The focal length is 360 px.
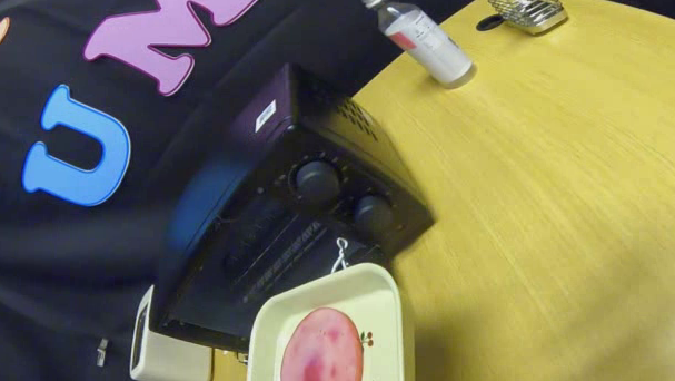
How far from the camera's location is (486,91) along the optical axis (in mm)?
432

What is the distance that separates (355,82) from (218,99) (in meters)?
0.309

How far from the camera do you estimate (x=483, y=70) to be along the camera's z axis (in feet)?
1.525

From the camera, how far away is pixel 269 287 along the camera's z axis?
37.5 centimetres

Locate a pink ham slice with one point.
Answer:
(320, 369)

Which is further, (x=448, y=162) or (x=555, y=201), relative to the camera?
(x=448, y=162)

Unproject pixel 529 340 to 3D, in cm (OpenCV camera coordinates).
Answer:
(14.6, 12.7, 22.7)

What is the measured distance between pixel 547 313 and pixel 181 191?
862 mm

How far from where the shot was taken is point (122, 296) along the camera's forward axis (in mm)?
948

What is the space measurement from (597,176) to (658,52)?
20.5 centimetres

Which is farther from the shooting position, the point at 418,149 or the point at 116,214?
the point at 116,214

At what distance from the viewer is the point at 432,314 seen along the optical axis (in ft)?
1.028

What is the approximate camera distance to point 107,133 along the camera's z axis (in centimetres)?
75.4

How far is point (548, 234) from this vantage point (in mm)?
266

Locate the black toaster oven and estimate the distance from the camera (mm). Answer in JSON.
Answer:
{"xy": [285, 205], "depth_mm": 307}

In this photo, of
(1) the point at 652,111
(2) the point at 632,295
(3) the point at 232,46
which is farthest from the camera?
(3) the point at 232,46

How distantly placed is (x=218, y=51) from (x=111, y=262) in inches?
27.78

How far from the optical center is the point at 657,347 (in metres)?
0.146

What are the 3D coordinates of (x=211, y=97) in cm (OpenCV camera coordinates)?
(-28.9, -25.2, 77.9)
